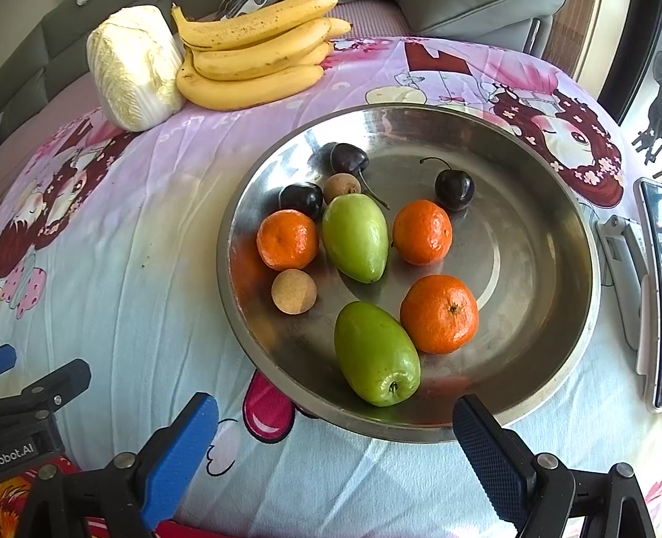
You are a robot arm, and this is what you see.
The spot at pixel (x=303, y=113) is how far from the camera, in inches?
10.5
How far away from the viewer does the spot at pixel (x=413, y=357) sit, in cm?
13.0
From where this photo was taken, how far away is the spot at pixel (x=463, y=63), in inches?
12.4
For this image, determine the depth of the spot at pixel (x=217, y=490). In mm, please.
128
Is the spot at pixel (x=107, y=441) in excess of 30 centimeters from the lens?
No.
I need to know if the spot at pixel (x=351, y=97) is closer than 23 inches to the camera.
Yes.
